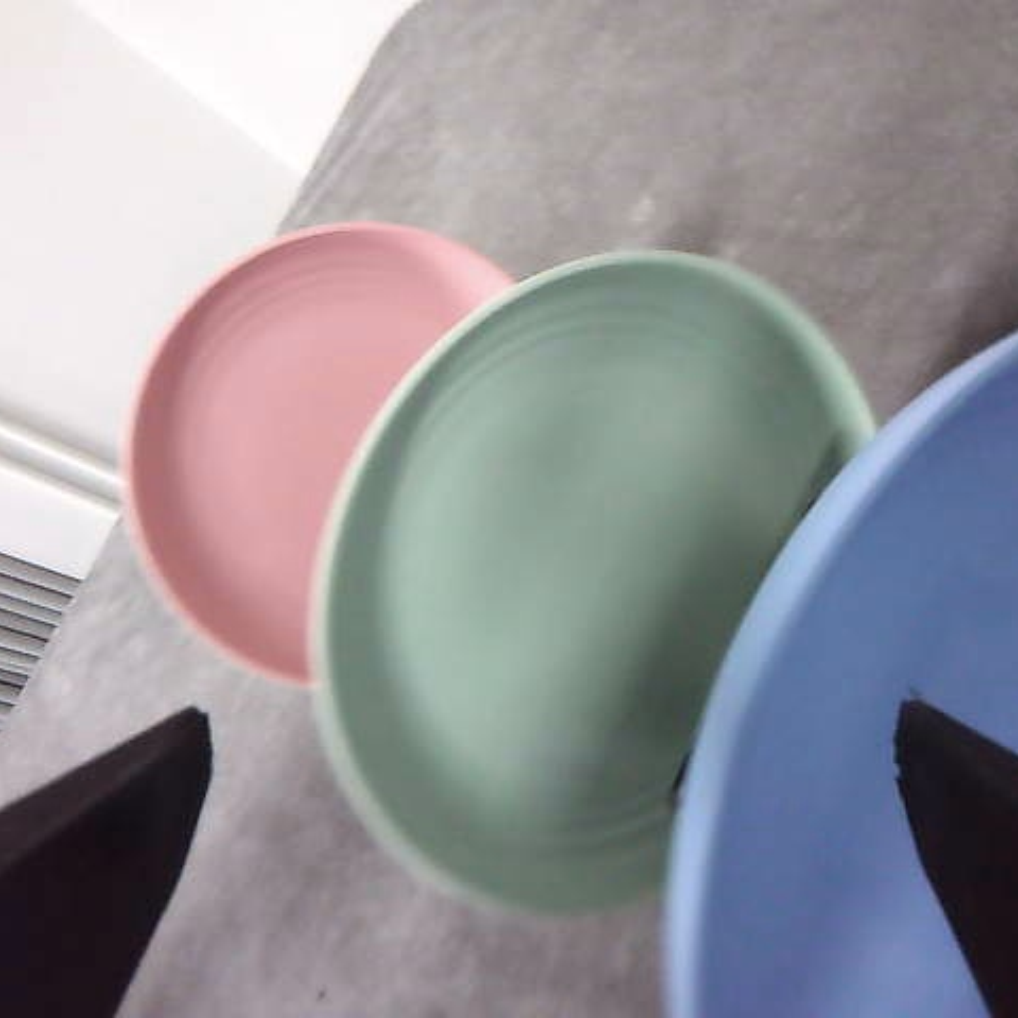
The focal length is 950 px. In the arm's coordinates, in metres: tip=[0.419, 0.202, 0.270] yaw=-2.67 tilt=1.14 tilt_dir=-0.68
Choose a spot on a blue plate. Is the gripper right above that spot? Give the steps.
Blue plate: pixel (1006, 567)
Going straight down, the gripper lands at: (710, 803)
Gap right in the image ≈ 0.037 m
Gap up in the image ≈ 0.055 m
Image right, in the arm's axes = (cos(yaw), sin(yaw)) = (cos(-2.67), sin(-2.67)) = (-0.891, -0.454)
Image up, in the arm's axes = (-sin(yaw), cos(yaw)) = (0.454, -0.891)
Move = gap right × image right + gap up × image up = 0.037 × (-0.891, -0.454) + 0.055 × (0.454, -0.891) = (-0.008, -0.066) m
Goal = tip + move = (0.419, 0.202) + (-0.008, -0.066) = (0.411, 0.136) m
Length of the move = √((-0.008)² + (-0.066)²) = 0.066 m
Lined up (within 0.02 m)? 0.066 ≥ 0.02, so no
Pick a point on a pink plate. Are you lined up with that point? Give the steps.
Pink plate: pixel (266, 382)
Going straight down, the gripper lands at: (710, 803)
Gap right in the image ≈ -0.215 m
Gap up in the image ≈ 0.230 m
Image right, in the arm's axes = (cos(yaw), sin(yaw)) = (cos(-2.67), sin(-2.67)) = (-0.891, -0.454)
Image up, in the arm's axes = (-sin(yaw), cos(yaw)) = (0.454, -0.891)
Move = gap right × image right + gap up × image up = -0.215 × (-0.891, -0.454) + 0.230 × (0.454, -0.891) = (0.296, -0.107) m
Goal = tip + move = (0.419, 0.202) + (0.296, -0.107) = (0.715, 0.095) m
Length of the move = √(0.296² + (-0.107)²) = 0.315 m
Lined up (within 0.02 m)? 0.315 ≥ 0.02, so no
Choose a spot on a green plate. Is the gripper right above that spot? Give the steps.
Green plate: pixel (571, 499)
Going straight down, the gripper lands at: (710, 803)
Gap right in the image ≈ -0.076 m
Gap up in the image ≈ 0.123 m
Image right, in the arm's axes = (cos(yaw), sin(yaw)) = (cos(-2.67), sin(-2.67)) = (-0.891, -0.454)
Image up, in the arm's axes = (-sin(yaw), cos(yaw)) = (0.454, -0.891)
Move = gap right × image right + gap up × image up = -0.076 × (-0.891, -0.454) + 0.123 × (0.454, -0.891) = (0.124, -0.075) m
Goal = tip + move = (0.419, 0.202) + (0.124, -0.075) = (0.543, 0.127) m
Length of the move = √(0.124² + (-0.075)²) = 0.145 m
Lined up (within 0.02 m)? 0.145 ≥ 0.02, so no
